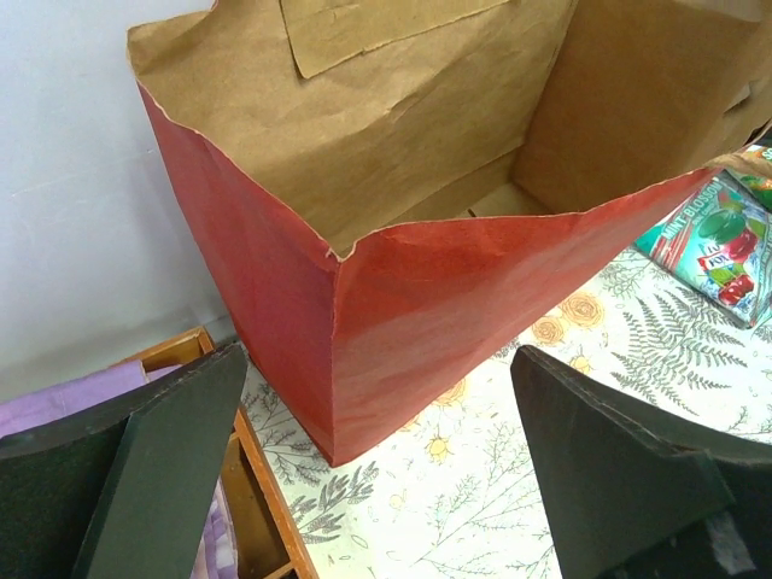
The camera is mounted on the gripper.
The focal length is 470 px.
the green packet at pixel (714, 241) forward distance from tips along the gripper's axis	9.2 inches.
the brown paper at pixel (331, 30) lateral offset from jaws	0.9 inches to the left.
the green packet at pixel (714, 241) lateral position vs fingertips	12.1 inches to the right.
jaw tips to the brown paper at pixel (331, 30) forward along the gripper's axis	6.1 inches.
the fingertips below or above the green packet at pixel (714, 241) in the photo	Below.
